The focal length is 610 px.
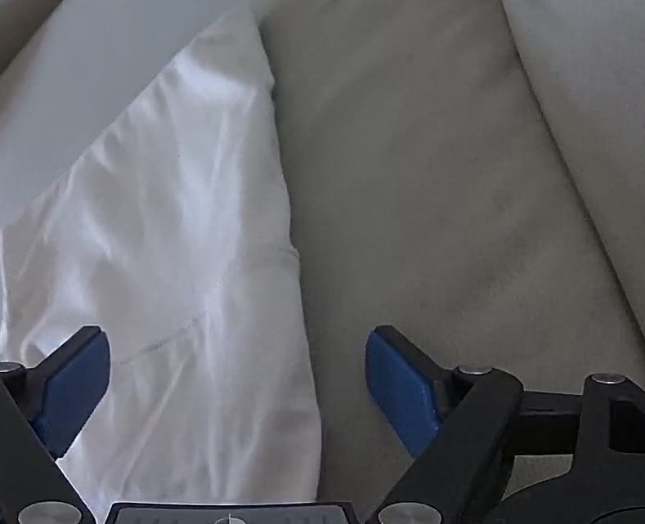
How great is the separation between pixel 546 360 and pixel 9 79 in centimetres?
63.7

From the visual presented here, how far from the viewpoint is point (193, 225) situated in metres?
0.255

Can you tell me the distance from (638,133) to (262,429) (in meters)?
0.137

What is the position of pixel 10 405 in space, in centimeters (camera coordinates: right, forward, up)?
(-4.3, 7.6, -2.1)

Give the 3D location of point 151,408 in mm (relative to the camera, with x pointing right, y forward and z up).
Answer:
(-66, 230, -59)

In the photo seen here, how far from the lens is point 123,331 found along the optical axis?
26.0cm

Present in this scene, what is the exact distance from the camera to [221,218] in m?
0.236

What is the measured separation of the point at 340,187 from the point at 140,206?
0.423 feet

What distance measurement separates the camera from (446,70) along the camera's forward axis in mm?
201

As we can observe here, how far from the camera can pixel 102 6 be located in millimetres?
440

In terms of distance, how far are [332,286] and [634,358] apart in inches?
3.80

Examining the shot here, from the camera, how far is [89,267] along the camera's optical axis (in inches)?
11.58

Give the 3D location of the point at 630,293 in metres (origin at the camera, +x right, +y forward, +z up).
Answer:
(0.080, 0.144, -0.010)

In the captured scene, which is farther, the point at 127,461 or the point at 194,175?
the point at 194,175

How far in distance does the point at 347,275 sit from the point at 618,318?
0.085 metres

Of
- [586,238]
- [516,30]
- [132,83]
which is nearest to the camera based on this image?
[586,238]

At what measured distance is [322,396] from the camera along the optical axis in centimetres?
18.2

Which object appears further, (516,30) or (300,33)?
(300,33)

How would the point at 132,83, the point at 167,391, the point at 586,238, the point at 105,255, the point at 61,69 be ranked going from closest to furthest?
the point at 586,238 → the point at 167,391 → the point at 105,255 → the point at 132,83 → the point at 61,69

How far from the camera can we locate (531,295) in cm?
15.6

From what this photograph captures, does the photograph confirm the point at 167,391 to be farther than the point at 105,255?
No

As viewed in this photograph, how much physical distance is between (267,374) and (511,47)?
0.444 ft

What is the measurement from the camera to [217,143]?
261 mm
